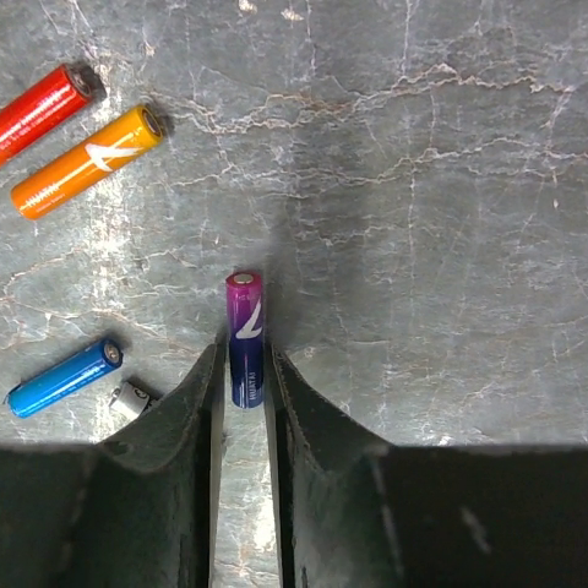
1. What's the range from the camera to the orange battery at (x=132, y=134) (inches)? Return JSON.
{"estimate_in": 4.5}
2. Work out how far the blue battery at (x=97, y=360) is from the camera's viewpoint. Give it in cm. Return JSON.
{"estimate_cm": 14.6}
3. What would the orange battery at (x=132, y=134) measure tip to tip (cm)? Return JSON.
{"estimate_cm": 4.3}
